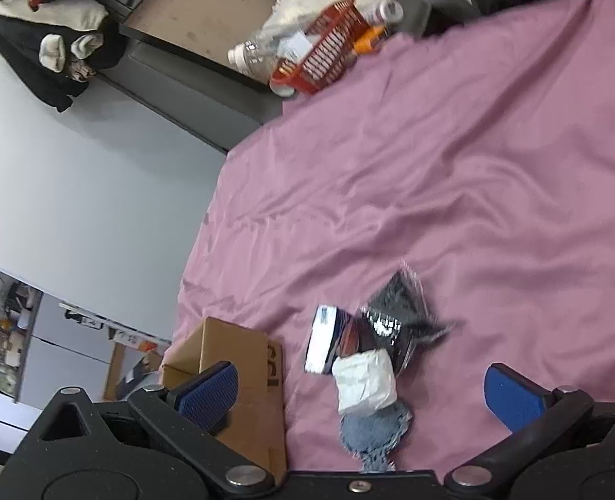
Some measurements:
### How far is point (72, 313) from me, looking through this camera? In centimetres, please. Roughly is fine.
~159 centimetres

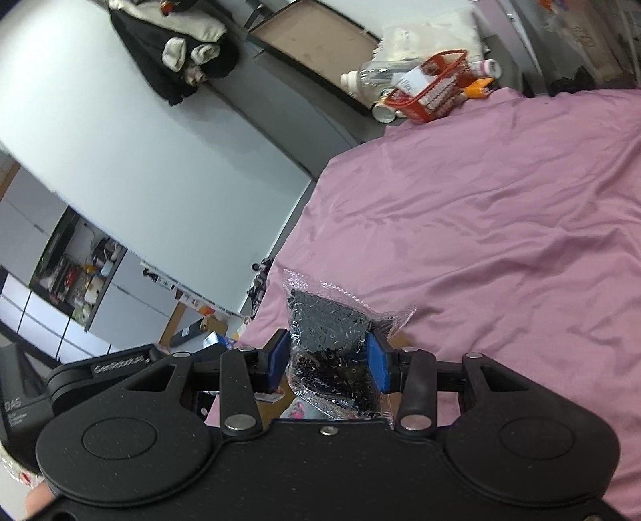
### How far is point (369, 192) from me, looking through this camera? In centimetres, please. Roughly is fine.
~52 centimetres

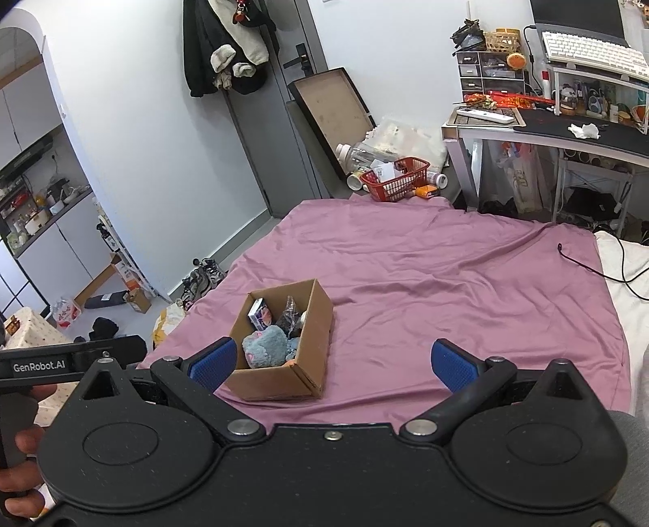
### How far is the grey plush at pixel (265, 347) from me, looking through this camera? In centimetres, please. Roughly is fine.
~47 centimetres

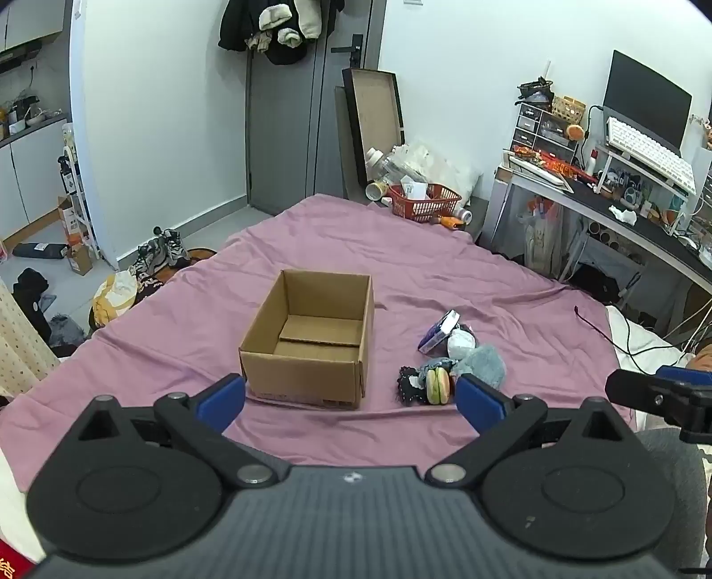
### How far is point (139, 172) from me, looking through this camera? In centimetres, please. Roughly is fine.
~121 centimetres

